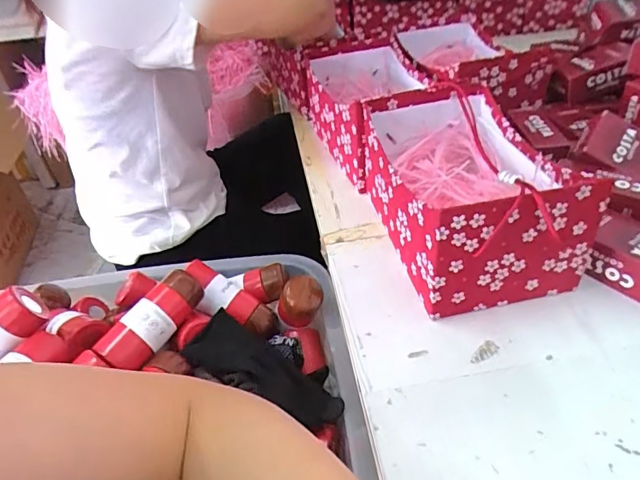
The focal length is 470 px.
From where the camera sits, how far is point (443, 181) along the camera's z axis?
477 millimetres

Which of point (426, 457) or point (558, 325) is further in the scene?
point (558, 325)

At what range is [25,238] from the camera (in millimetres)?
1702

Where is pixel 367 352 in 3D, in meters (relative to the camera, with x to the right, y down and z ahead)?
(0.040, 0.096, 0.400)

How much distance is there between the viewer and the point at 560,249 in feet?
1.274

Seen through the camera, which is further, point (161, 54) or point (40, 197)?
point (40, 197)

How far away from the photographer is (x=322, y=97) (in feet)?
2.068

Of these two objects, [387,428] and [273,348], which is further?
[273,348]

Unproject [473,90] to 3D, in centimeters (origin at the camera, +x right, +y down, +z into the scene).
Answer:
(16.9, -16.6, 51.7)

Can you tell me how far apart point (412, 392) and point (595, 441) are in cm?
12.6

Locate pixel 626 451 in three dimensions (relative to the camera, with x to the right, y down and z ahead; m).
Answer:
(0.206, 0.142, 0.314)

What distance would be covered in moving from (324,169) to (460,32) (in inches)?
13.47

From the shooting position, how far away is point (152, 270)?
650 millimetres

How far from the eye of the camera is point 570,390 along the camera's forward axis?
0.354 meters

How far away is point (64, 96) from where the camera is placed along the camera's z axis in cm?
66.9

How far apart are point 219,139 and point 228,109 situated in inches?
4.98

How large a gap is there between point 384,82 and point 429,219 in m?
0.421

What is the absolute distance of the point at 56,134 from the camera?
3.621 feet

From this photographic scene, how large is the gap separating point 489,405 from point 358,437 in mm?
146

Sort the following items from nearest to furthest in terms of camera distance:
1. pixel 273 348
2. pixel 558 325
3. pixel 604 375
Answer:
pixel 604 375
pixel 558 325
pixel 273 348

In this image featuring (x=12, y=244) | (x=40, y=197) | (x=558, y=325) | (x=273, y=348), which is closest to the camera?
(x=558, y=325)

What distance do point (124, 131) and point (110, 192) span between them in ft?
0.364

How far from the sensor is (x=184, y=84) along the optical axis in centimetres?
64.9
